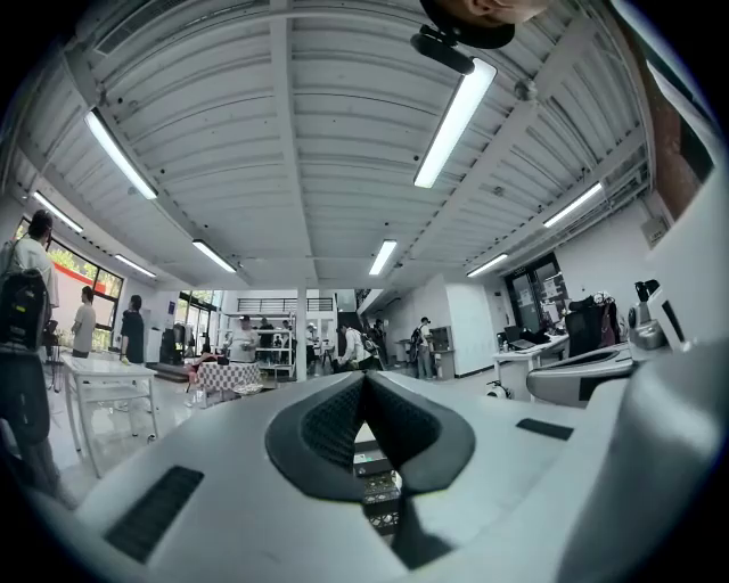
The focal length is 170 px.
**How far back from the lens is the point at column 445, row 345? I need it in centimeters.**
411.1cm

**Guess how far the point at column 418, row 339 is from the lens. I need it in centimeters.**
472.8cm

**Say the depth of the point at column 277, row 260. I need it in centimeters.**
343.5cm

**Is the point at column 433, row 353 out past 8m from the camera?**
No

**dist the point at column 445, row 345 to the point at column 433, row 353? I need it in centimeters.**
43.8cm

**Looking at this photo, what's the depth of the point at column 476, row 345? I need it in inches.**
156.4in

